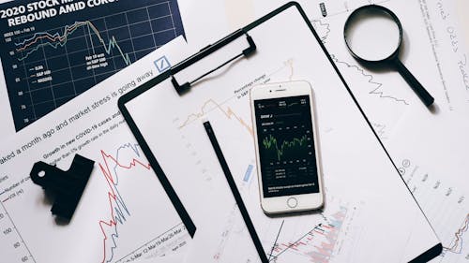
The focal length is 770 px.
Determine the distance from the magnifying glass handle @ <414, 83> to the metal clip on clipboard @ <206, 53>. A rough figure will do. 0.22 meters
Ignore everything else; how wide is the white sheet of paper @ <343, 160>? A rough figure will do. 0.23 meters
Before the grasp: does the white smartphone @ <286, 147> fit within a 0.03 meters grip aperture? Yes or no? no
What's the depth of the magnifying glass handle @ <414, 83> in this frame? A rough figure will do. 0.80 meters
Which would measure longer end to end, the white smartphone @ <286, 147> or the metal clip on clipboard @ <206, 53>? the white smartphone
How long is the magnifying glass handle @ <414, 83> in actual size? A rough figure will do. 0.06 meters
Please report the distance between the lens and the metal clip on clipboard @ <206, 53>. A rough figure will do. 0.81 meters
